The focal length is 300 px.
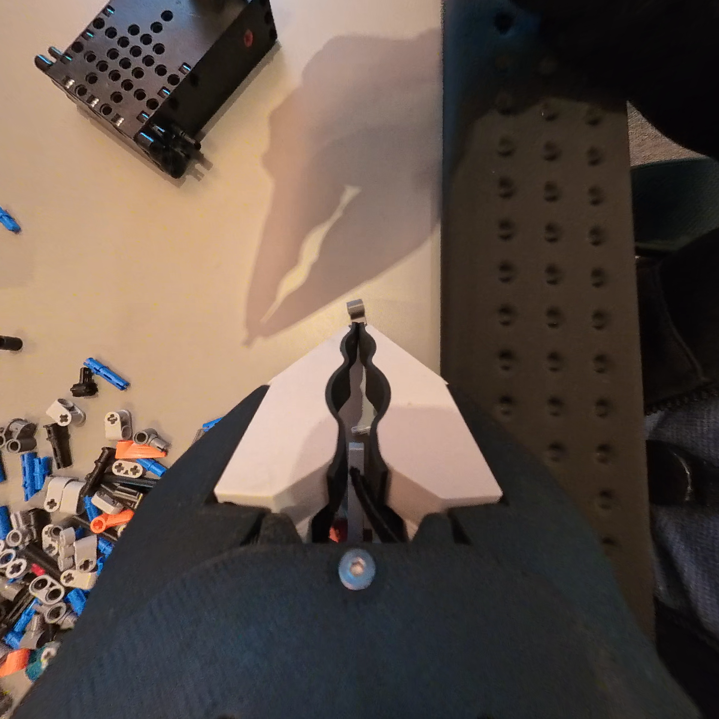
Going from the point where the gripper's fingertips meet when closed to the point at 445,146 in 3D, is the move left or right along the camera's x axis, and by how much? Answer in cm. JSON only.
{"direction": "right", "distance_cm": 4.7}

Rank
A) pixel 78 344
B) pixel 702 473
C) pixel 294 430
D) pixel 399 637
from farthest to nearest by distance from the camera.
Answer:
pixel 78 344 → pixel 702 473 → pixel 294 430 → pixel 399 637

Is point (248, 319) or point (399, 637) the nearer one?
point (399, 637)

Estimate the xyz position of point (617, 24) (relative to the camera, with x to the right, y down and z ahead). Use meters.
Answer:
(0.115, -0.149, 0.134)

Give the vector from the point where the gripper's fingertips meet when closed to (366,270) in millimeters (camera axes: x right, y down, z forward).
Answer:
(4, -34, 18)

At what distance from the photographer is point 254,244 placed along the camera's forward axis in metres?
0.169

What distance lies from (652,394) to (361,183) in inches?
7.63

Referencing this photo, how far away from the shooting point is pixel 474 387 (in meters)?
0.148

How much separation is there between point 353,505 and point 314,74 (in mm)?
244

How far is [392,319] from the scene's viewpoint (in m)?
0.167

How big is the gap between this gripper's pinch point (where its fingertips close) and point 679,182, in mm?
335

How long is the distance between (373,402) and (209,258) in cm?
12.9

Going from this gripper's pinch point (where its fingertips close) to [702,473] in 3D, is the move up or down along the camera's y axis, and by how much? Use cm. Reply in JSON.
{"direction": "down", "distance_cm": 6.7}

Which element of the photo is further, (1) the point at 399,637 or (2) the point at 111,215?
(2) the point at 111,215

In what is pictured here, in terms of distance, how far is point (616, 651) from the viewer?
0.044 meters

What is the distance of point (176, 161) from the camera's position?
0.164 m

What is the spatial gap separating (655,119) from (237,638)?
281 mm

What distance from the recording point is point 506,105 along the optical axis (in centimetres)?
15.6

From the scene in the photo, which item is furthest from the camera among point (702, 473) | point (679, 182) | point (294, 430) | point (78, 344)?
point (679, 182)

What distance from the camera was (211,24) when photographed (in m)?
0.151

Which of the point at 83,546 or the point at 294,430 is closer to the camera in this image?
the point at 294,430

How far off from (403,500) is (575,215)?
16.7 cm

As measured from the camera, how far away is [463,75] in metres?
0.160

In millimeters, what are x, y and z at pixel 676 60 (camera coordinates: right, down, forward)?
(146, -138, 139)

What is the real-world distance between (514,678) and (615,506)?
0.147 m

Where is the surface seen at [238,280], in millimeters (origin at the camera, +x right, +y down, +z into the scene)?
(-67, -44, 168)

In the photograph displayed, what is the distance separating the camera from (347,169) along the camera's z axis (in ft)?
0.569
